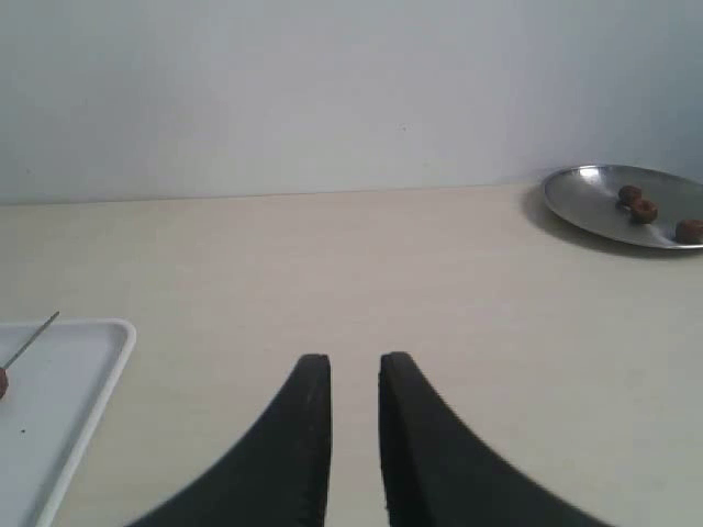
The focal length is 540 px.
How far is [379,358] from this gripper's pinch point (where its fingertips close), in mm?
296

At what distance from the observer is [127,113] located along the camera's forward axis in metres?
0.642

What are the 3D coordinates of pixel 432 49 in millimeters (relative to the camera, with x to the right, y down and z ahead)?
(95, -224, 630)

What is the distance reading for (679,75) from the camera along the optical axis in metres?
0.674

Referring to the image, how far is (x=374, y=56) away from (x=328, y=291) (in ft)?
0.985

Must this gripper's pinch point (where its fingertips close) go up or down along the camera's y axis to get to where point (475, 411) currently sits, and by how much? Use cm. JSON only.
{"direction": "down", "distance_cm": 8.0}

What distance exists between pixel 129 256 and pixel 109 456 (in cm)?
24.2

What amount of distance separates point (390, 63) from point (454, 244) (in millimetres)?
231

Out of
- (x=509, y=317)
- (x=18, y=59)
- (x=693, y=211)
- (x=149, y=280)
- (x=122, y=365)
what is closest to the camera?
(x=122, y=365)

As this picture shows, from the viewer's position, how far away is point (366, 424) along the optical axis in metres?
0.357

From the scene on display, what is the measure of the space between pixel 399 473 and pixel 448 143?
63.8cm

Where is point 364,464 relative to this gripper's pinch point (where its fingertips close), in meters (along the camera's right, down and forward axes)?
(0.007, 0.101, 0.211)

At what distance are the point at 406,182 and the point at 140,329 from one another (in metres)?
0.405

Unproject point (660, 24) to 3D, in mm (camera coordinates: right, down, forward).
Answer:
(362, -255, 637)

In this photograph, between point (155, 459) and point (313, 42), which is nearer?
point (155, 459)

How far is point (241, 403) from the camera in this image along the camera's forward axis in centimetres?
37.0

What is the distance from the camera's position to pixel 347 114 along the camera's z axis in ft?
2.176

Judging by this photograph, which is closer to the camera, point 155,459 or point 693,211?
point 155,459

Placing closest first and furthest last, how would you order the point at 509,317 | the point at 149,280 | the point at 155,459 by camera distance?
the point at 155,459 < the point at 509,317 < the point at 149,280

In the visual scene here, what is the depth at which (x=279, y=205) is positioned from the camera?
2.113 ft

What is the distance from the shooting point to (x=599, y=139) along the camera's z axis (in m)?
0.713

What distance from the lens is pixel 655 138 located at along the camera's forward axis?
71.9 cm

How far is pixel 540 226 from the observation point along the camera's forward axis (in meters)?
0.602

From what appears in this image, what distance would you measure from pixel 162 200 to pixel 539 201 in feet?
1.493

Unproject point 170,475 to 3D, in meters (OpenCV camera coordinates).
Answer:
(-0.106, 0.138, 0.323)

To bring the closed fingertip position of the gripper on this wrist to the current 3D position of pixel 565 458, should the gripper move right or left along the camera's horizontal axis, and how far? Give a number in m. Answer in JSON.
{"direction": "right", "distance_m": 0.131}

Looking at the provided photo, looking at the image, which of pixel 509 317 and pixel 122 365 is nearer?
pixel 122 365
